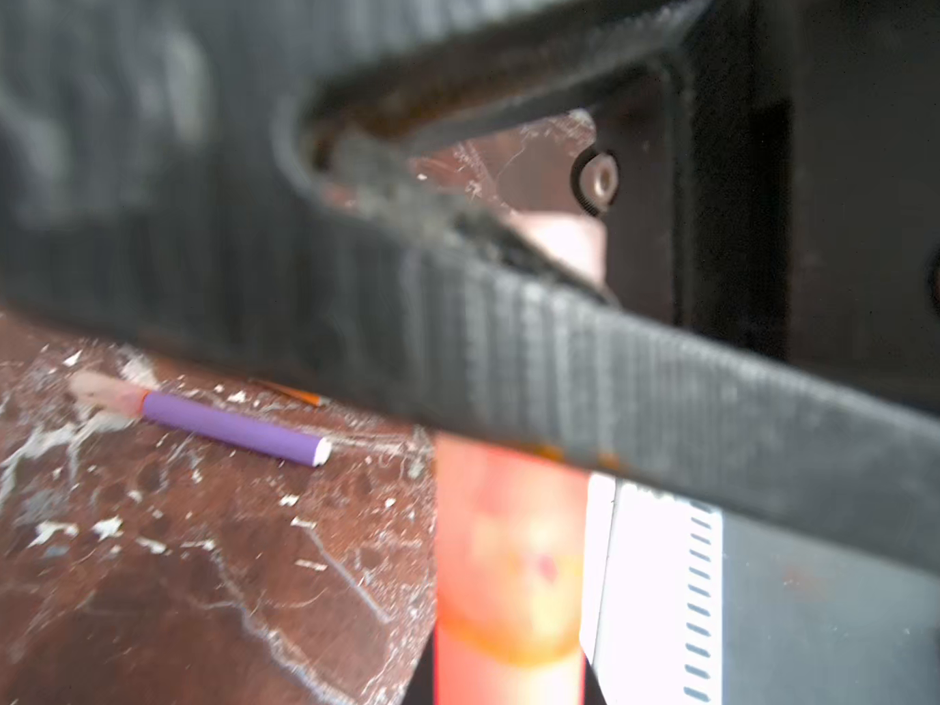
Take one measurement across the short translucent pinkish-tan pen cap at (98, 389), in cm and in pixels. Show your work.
Physical size: about 4.0 cm
Opposite edges: (69, 380), (143, 404)
Apparent size = sqrt((143 - 69)^2 + (404 - 380)^2) = 78 px
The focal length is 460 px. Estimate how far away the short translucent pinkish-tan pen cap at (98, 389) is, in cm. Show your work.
Depth = focal length * physical size / apparent size = 460 * 4.0 / 78 = 23.6 cm
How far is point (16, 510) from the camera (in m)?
0.221
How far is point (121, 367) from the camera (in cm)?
26.5
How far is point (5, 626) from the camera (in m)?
0.202
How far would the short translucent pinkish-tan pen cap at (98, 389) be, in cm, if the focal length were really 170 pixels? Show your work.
Depth = focal length * physical size / apparent size = 170 * 4.0 / 78 = 8.7 cm
